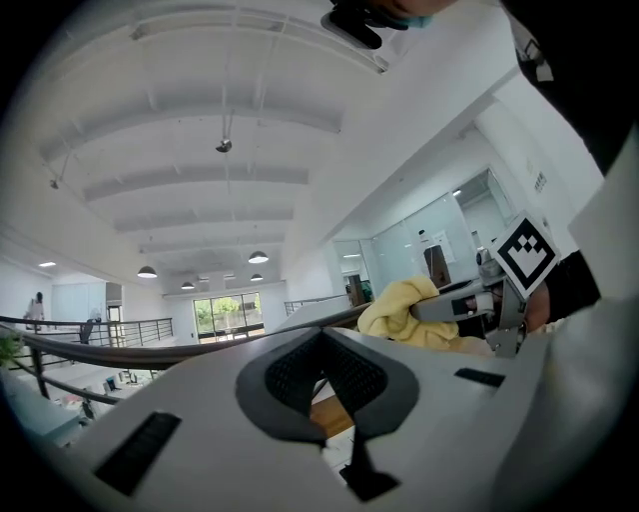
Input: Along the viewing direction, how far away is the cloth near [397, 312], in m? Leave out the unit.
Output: 0.187
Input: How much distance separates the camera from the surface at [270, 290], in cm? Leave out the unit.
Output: 608.2
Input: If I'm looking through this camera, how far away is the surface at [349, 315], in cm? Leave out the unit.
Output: 65.3
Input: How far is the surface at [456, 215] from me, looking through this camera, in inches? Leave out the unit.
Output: 90.1
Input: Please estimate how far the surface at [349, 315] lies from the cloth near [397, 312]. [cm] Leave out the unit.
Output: 50.6
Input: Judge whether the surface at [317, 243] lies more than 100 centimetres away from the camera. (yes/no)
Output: yes
